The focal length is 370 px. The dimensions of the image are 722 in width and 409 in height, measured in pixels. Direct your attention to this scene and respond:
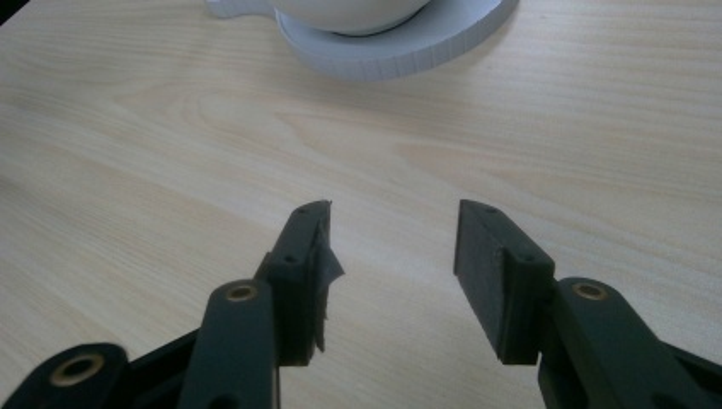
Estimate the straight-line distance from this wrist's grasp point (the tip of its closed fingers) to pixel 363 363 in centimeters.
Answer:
6.8

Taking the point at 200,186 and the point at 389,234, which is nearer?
the point at 389,234

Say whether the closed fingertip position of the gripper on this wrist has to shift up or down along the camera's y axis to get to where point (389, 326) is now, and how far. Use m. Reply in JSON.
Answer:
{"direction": "down", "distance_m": 0.044}

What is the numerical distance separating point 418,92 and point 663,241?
0.133 metres

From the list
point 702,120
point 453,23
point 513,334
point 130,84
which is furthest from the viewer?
point 130,84

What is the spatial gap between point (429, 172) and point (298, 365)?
126 millimetres

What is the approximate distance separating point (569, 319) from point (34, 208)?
32.0 cm

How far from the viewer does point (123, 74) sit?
30.5cm

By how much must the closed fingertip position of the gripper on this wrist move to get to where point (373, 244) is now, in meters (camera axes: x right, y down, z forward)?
(-0.003, 0.012, 0.060)

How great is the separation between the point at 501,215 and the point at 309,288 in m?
0.051

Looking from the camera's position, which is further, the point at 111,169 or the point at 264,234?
the point at 111,169

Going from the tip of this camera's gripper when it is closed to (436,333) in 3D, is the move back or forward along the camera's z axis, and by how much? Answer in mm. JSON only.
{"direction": "forward", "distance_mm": 34}

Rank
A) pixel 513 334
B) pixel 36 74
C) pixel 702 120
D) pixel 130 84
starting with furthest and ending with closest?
1. pixel 36 74
2. pixel 130 84
3. pixel 702 120
4. pixel 513 334

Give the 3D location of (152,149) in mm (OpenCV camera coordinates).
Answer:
(-140, -37, 248)

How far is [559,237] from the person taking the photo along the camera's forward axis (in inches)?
5.98

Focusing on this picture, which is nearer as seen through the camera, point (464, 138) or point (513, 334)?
point (513, 334)

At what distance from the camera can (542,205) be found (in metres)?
0.160

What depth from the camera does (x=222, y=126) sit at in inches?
9.43

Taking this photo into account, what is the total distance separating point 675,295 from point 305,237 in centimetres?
13.6

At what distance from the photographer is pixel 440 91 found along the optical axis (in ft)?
0.674

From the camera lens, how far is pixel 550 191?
16.2cm

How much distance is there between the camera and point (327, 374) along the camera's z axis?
0.493 feet

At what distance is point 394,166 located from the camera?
19.0 cm

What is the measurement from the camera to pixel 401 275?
0.162 m

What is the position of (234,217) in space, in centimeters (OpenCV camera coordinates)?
(-6.9, 0.7, 20.2)

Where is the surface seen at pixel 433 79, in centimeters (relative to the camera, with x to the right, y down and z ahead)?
(4.2, -7.1, 21.1)
